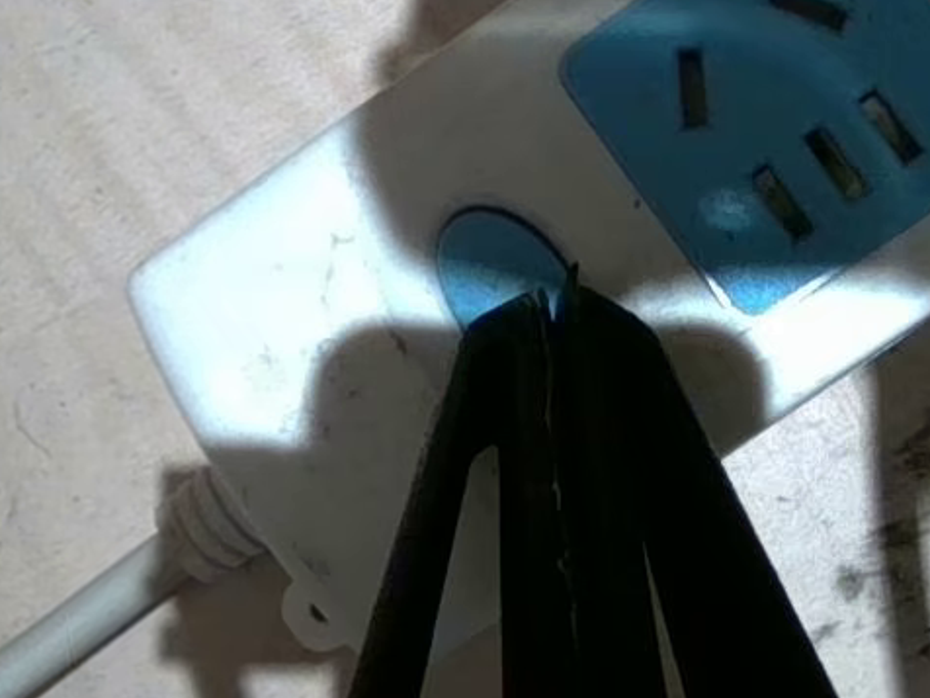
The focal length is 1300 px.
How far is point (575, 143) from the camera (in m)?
0.14
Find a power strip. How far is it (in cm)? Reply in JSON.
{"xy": [286, 292], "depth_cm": 14.6}
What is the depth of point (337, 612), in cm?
14.3
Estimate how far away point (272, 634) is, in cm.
18.8
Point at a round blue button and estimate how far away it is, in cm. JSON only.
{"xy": [487, 255], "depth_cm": 14.4}
